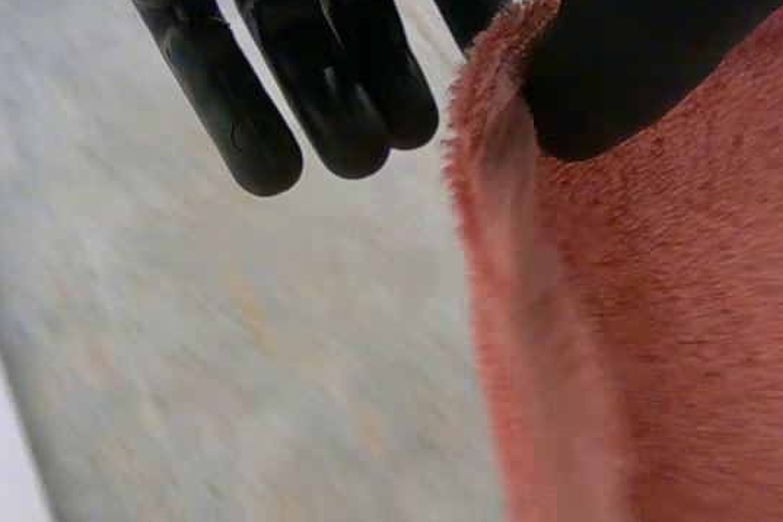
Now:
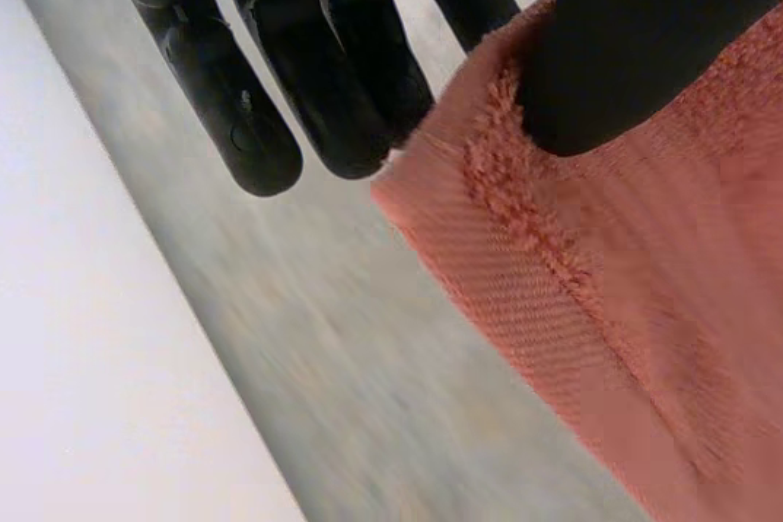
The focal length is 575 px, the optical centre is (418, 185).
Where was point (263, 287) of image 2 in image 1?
[106, 375]
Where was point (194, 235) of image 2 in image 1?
[40, 308]
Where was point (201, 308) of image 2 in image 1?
[31, 391]
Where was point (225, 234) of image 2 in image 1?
[75, 311]
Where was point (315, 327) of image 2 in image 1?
[155, 424]
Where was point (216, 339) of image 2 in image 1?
[41, 427]
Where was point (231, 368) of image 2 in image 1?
[51, 462]
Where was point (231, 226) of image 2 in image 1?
[83, 304]
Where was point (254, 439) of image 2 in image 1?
out of view
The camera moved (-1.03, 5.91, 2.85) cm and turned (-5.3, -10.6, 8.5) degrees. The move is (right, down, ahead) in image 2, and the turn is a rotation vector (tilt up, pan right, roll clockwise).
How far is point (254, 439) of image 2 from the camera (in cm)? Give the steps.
Match in image 1: out of view, so can't triangulate
Depth by eye ≈ 51.5 cm
